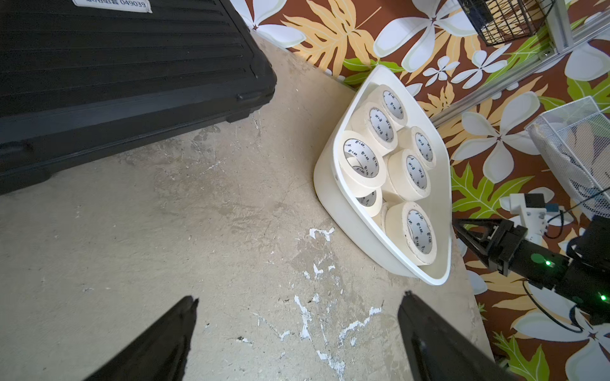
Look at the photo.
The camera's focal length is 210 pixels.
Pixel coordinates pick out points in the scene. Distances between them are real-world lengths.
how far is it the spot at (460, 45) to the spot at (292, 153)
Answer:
22.1 inches.
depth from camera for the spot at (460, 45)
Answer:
22.5 inches.
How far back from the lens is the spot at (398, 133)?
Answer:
20.1 inches.
